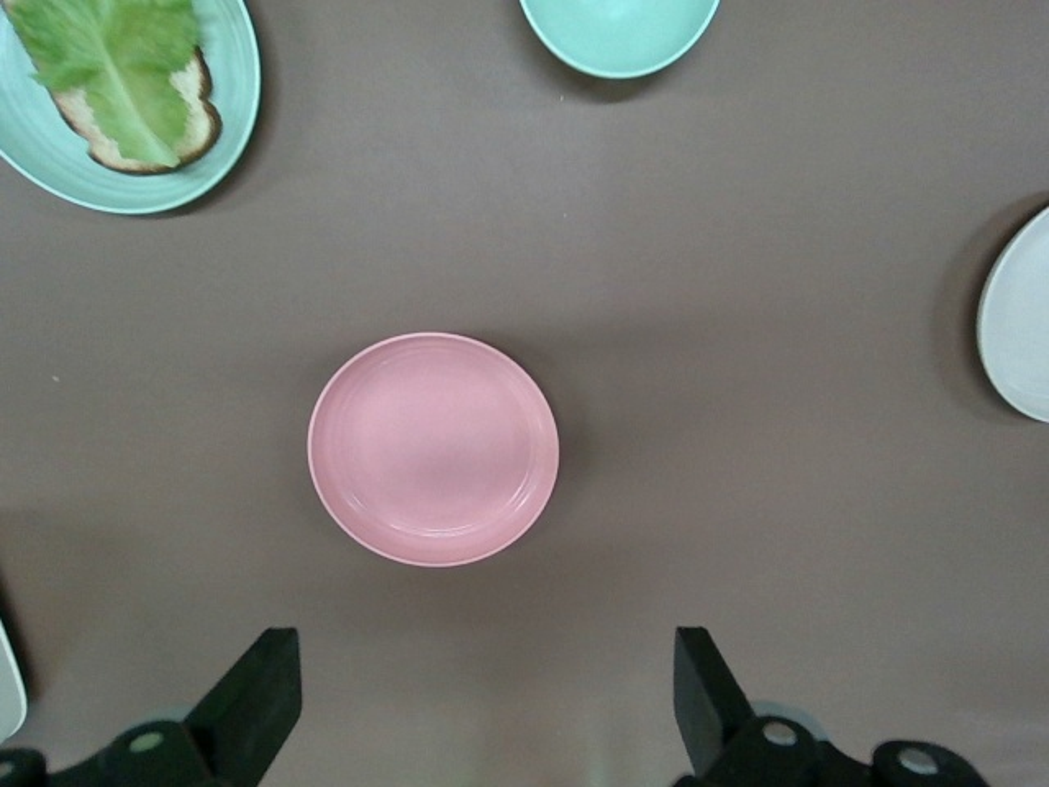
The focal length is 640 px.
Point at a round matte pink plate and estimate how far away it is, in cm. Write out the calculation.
Location: (433, 448)
Opposite edges: (307, 450), (558, 450)
Size in the image = 558 - 307 = 251 px
Real size ≈ 19.9 cm
Depth = focal length · real size / size in the image = 640 · 19.9 / 251 = 50.7 cm
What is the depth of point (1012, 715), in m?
0.641
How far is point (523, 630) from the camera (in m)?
0.585
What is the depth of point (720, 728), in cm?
11.4
